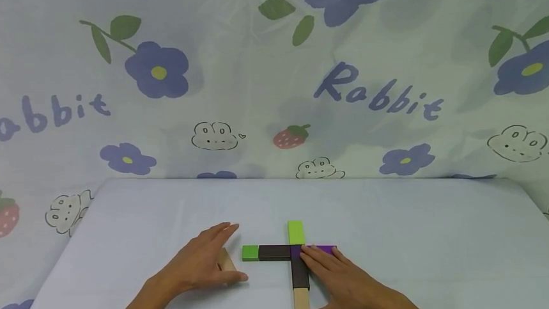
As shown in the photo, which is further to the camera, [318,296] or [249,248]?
[249,248]

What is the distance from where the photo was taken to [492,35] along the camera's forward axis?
468mm

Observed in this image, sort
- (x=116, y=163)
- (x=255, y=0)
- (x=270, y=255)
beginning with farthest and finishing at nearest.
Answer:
(x=116, y=163) → (x=270, y=255) → (x=255, y=0)

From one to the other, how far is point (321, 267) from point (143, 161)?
462 mm

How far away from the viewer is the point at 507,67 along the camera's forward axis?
0.51 metres

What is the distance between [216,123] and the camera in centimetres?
58.2

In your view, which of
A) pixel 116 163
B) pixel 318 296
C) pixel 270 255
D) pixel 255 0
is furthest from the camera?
pixel 116 163

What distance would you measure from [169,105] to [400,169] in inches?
20.99

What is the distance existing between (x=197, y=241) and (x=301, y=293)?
0.21 metres

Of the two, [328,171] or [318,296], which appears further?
[328,171]

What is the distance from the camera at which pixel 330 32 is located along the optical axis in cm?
44.5

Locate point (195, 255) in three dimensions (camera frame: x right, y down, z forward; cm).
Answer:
(-12.7, 17.9, 46.6)

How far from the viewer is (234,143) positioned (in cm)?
62.5

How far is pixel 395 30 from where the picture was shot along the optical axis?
0.46 m

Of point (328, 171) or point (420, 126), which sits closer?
point (420, 126)

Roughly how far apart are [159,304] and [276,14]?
479mm

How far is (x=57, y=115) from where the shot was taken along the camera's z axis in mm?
510

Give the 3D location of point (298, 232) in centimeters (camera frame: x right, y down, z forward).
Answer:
(4.8, 17.5, 58.8)

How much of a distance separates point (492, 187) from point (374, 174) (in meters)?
0.28

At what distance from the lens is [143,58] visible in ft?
1.56

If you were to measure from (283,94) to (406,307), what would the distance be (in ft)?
1.35

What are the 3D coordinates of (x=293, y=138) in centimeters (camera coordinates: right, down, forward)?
(4.0, -3.6, 61.7)

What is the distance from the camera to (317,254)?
52.7 cm
